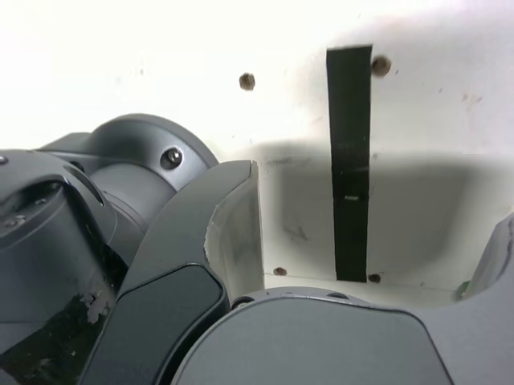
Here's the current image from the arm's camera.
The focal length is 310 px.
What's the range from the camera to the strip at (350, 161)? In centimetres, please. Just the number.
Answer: 17.0
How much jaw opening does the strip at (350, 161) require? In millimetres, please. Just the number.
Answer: 19
